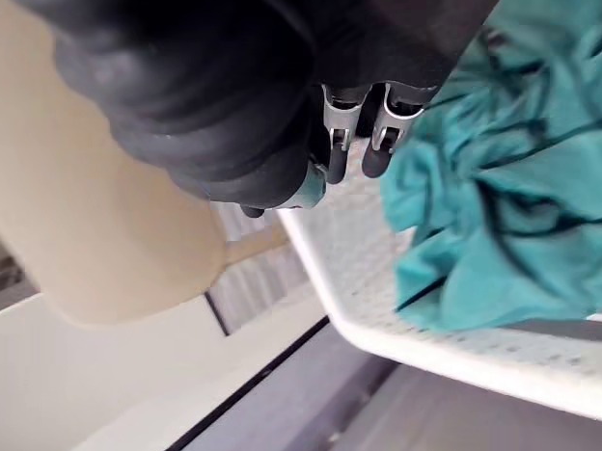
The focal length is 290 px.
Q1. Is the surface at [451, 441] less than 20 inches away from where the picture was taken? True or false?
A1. True.

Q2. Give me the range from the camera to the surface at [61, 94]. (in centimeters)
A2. About 27.3 centimeters from the camera.

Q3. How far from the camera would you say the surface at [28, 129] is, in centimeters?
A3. Approximately 26.5 centimeters.

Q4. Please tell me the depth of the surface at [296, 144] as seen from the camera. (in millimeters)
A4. Its depth is about 67 millimeters.

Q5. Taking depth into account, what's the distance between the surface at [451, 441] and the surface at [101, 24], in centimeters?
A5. They're about 39.9 centimeters apart.

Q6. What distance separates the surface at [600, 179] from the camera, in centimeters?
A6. The surface at [600, 179] sits about 13.5 centimeters away.

